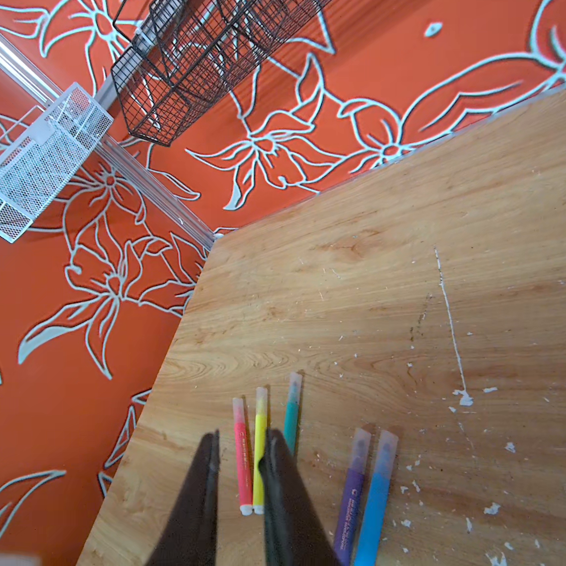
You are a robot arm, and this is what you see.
You're looking through the wrist camera. How would you move to aim straight at the purple pen @ (348,519)? Right: 9.6 centimetres, down: 24.1 centimetres
Figure out the distance from the fingertips to the pink pen @ (245,453). 1.4 centimetres
What's the distance from my viewpoint to the purple pen @ (348,519)? 29.8 centimetres
